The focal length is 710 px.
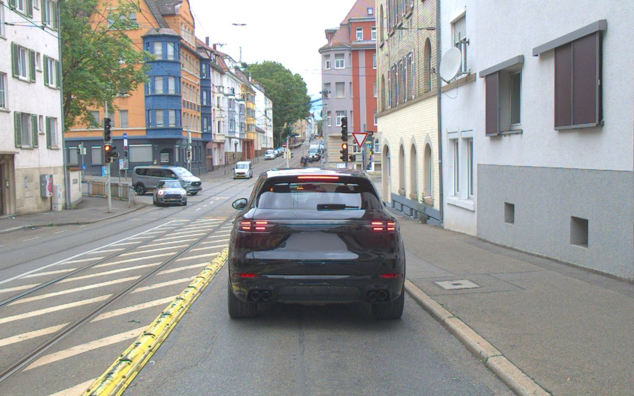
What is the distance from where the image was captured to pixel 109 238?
20.4 metres

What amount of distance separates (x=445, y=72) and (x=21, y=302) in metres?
11.7

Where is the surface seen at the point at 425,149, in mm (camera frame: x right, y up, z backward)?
(3611, 1543, -23560)

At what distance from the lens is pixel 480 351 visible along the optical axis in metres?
6.61

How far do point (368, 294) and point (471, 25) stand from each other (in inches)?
447

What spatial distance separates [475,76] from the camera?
17.1 metres

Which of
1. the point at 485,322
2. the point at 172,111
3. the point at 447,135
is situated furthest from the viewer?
the point at 172,111

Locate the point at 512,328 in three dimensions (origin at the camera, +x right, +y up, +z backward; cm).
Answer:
(194, -123, -708)

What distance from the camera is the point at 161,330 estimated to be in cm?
700

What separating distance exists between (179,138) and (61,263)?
2439 inches

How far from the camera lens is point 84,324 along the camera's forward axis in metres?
8.00

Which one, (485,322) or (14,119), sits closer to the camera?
(485,322)

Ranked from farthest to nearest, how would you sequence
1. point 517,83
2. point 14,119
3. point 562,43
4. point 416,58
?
1. point 14,119
2. point 416,58
3. point 517,83
4. point 562,43

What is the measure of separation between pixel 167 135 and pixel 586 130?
66508 millimetres

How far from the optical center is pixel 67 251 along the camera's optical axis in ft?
55.2

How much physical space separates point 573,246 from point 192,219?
19950 millimetres

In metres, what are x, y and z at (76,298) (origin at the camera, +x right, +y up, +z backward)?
(-3.27, -1.30, -9.64)

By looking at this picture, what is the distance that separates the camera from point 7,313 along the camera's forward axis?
28.4ft

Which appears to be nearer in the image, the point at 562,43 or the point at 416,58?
the point at 562,43

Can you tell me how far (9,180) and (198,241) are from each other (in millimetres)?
15816

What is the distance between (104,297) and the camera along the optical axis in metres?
9.56

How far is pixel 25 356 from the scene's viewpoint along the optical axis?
6.45 m

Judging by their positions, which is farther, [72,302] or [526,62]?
[526,62]
